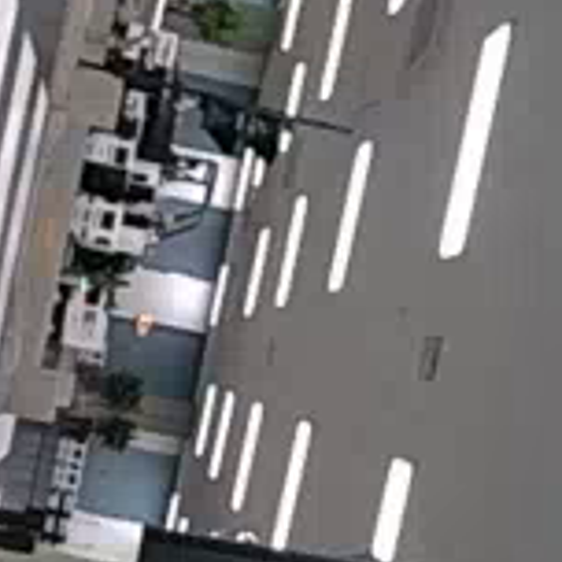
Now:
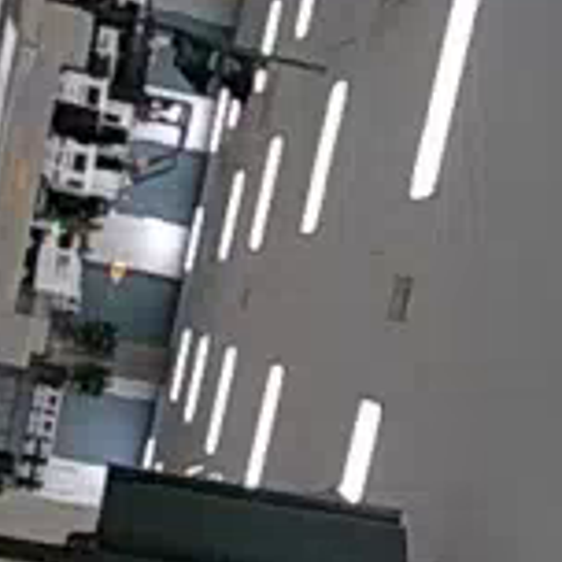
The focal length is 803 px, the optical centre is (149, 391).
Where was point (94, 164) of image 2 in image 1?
[121, 222]
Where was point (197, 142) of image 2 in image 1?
[223, 200]
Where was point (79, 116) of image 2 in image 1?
[107, 175]
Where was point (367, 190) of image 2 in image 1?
[394, 249]
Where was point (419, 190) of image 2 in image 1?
[448, 249]
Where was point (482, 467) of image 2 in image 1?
[520, 529]
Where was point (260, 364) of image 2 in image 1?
[287, 420]
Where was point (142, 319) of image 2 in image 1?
[167, 373]
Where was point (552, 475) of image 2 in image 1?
out of view
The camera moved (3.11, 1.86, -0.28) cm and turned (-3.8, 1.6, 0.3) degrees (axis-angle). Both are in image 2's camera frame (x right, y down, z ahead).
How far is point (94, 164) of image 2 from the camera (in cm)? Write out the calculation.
Match in image 1: (121, 222)
Lens distortion: small
With the camera's turn undone = (121, 222) rotated by (3.8, -1.6, -0.3) degrees = (97, 165)
Disparity in x = 97 − 94 = 3 px, too small to triangulate
Depth by eye ≈ 855.6 cm
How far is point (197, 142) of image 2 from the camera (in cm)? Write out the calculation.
Match in image 1: (223, 200)
Lens distortion: small
With the camera's turn undone = (223, 200) rotated by (3.8, -1.6, -0.3) degrees = (200, 143)
Disparity in x = 200 − 197 = 3 px, too small to triangulate
Depth by eye ≈ 1074.7 cm
